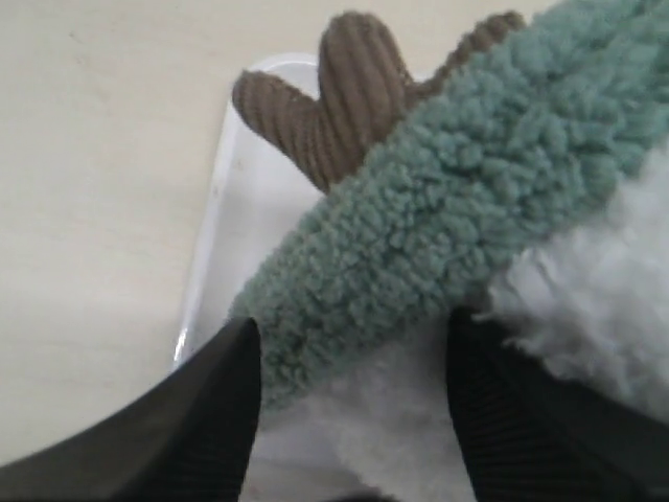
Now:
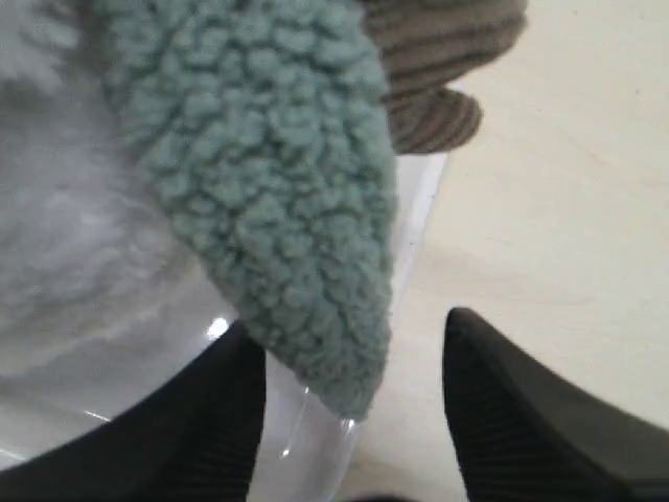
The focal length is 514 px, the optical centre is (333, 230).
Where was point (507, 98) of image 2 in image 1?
out of view
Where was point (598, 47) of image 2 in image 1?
out of view
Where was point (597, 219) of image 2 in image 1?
out of view
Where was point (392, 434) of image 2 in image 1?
out of view
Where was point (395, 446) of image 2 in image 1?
out of view
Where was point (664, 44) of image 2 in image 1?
out of view
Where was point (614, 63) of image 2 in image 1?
out of view
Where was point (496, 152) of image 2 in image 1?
out of view
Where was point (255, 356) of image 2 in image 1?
on the gripper
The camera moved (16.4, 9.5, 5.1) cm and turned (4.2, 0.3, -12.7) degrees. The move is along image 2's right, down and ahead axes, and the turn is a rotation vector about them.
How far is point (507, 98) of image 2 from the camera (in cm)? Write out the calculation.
Same point in image 1: out of view, so can't triangulate
Depth by eye ≈ 23.2 cm
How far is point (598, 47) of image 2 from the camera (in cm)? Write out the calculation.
Same point in image 1: out of view, so can't triangulate
Depth by eye ≈ 25.0 cm
